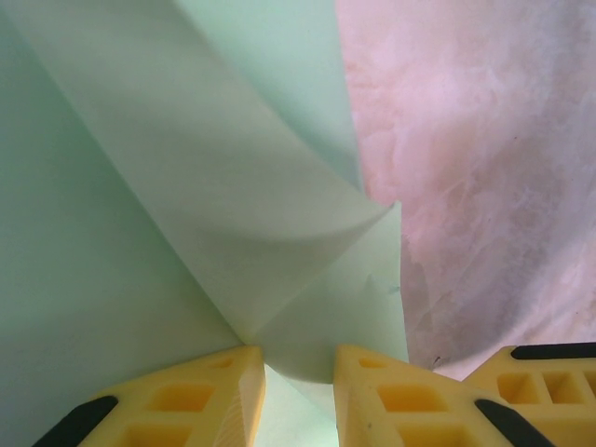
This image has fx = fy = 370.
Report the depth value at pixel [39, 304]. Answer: About 6.3 cm.
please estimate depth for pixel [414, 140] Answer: 10.3 cm, roughly.
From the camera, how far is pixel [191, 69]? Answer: I'd say 6.6 cm.
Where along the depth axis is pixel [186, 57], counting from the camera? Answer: 6.5 cm.
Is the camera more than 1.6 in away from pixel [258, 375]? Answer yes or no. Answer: yes
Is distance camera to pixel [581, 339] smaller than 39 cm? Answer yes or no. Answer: yes
